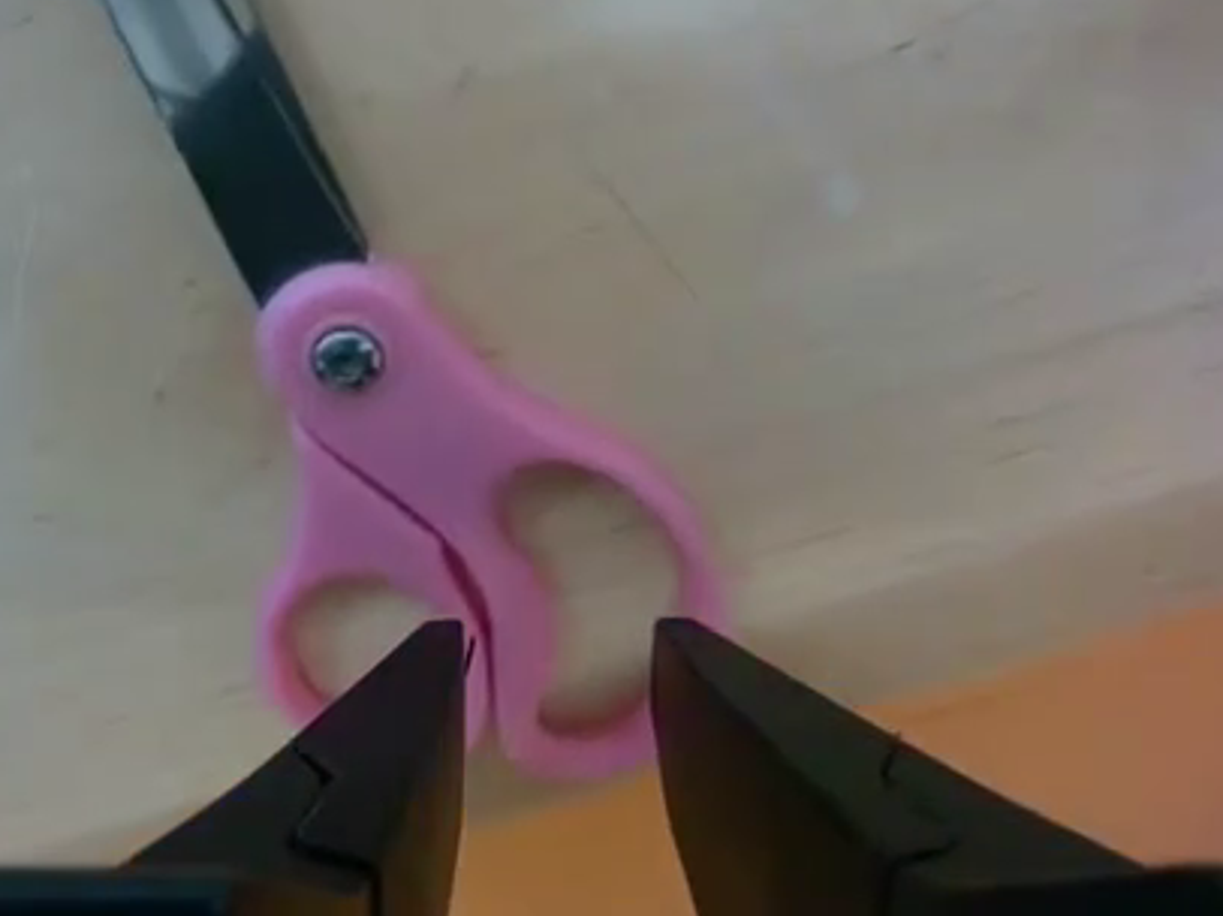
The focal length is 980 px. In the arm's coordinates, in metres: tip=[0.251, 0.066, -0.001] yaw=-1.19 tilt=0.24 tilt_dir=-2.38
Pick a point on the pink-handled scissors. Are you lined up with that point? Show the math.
Pink-handled scissors: at (420, 492)
Spot straight below the gripper: (549, 590)
Gap right in the image ~ -0.015 m
Gap up in the image ~ 0.016 m
Image right, in the arm's axes = (cos(yaw), sin(yaw)) = (cos(-1.19), sin(-1.19)) = (0.372, -0.928)
Image up, in the arm's axes = (-sin(yaw), cos(yaw)) = (0.928, 0.372)
Move = gap right * image right + gap up * image up = -0.015 * (0.372, -0.928) + 0.016 * (0.928, 0.372) = (0.009, 0.020) m
Goal = tip + move = (0.251, 0.066) + (0.009, 0.020) = (0.260, 0.086) m
Distance to move = sqrt(0.009**2 + 0.020**2) = 0.022 m
Lined up (within 0.02 m)? 0.022 >= 0.02, so no
